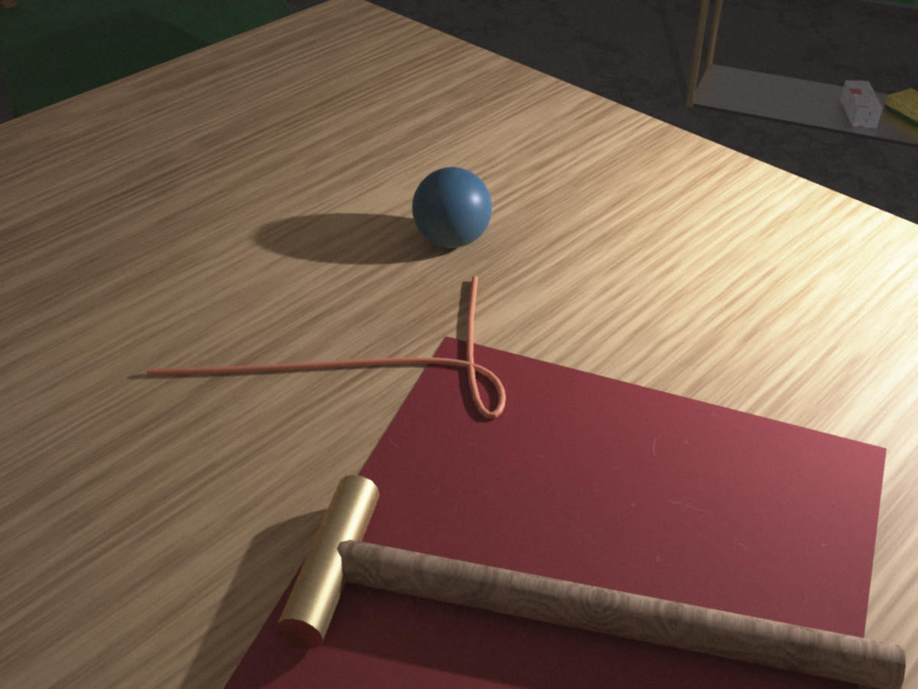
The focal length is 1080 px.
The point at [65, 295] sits 0.854 m from the camera.
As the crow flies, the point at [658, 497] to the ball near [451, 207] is 0.299 m.
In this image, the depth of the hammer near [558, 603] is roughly 0.602 m.
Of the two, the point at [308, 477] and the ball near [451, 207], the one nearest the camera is the point at [308, 477].
